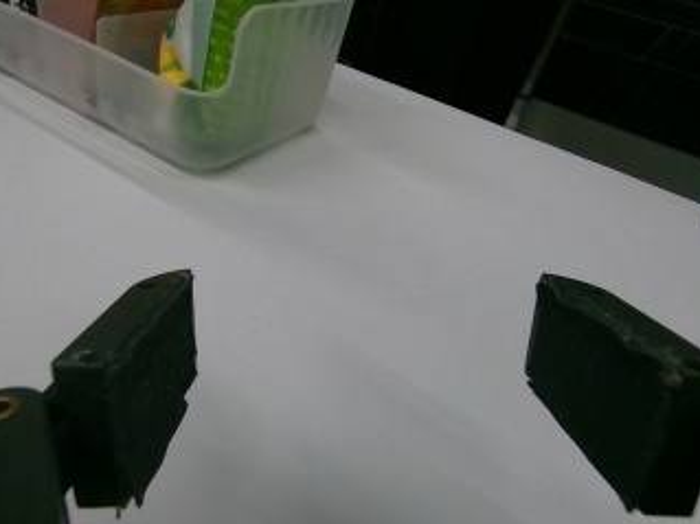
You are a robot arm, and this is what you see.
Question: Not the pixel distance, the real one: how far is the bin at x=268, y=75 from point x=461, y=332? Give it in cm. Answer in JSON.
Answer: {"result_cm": 16.9}

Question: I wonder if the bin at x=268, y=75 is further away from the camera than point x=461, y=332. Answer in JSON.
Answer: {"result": true}

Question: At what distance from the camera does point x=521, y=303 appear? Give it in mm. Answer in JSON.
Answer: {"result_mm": 241}

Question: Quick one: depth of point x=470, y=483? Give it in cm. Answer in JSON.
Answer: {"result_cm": 16.1}

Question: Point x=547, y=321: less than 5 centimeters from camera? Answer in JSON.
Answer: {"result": false}

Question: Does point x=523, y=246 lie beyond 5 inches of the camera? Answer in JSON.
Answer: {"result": true}

